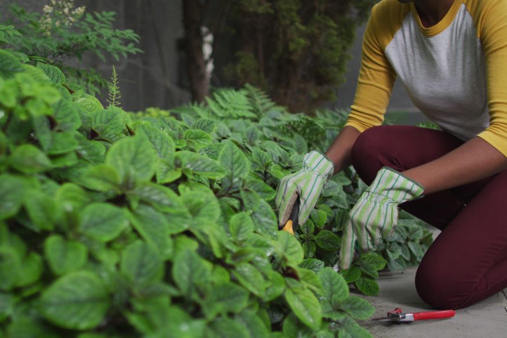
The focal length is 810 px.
the pruning shears at (414, 315) maximum length = 0.17 m
